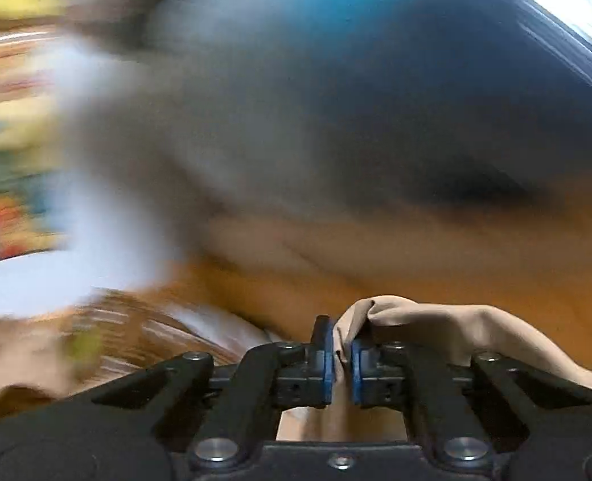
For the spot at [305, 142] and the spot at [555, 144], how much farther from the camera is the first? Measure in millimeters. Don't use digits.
one hundred thirty-one millimetres
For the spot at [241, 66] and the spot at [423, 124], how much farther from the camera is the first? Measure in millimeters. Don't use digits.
eighty-eight millimetres
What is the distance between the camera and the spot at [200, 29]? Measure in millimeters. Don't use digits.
three hundred sixty-seven millimetres
